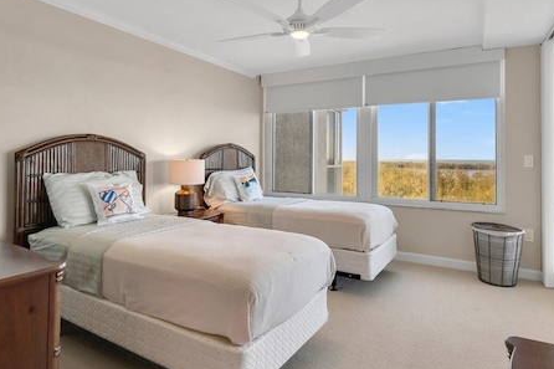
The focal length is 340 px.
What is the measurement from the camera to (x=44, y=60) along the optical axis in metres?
2.75

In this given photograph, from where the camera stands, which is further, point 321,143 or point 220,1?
point 321,143

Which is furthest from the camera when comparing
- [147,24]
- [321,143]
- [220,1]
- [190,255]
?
[321,143]

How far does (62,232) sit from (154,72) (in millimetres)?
1958

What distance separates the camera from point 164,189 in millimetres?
3862

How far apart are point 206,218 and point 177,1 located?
6.69 ft

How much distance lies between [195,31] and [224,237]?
2.31 meters

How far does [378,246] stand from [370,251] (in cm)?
20

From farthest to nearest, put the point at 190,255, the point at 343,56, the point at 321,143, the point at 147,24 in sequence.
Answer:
the point at 321,143
the point at 343,56
the point at 147,24
the point at 190,255

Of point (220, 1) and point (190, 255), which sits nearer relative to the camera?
point (190, 255)

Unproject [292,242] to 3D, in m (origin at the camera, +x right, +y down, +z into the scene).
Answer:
(0.10, 0.36, 2.11)

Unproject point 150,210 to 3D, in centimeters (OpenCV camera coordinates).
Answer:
(-136, 27, 369)

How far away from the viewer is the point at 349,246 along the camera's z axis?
3183 millimetres

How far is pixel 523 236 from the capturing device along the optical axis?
3.46m

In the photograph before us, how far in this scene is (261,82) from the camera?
5.28 meters

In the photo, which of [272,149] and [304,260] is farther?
[272,149]

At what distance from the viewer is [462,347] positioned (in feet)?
7.56

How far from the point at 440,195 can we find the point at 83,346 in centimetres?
386

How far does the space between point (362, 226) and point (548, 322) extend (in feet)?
5.11

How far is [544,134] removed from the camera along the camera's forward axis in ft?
10.8

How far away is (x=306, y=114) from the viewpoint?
202 inches

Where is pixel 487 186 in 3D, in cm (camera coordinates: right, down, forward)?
(243, 2, 386)

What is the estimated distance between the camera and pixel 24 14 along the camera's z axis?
2.61 metres
